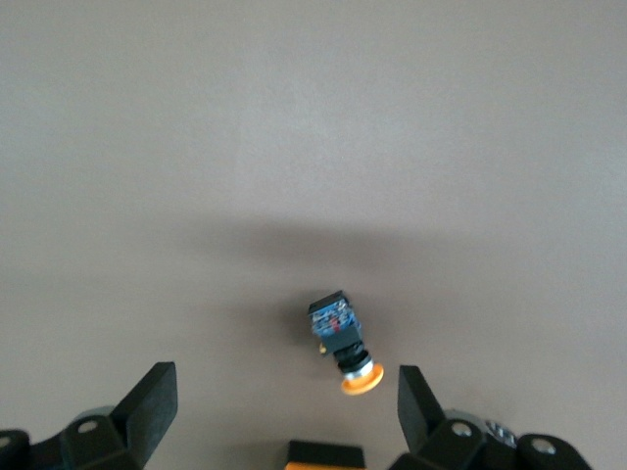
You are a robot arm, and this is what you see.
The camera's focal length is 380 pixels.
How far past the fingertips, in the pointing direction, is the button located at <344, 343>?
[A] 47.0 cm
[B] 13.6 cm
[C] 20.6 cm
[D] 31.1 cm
[B] 13.6 cm
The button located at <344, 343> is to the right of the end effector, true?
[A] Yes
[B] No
[A] Yes
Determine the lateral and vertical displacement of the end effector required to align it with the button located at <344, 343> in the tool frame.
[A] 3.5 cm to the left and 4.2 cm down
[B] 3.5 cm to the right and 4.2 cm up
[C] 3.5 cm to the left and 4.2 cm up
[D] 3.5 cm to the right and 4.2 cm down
[D] 3.5 cm to the right and 4.2 cm down
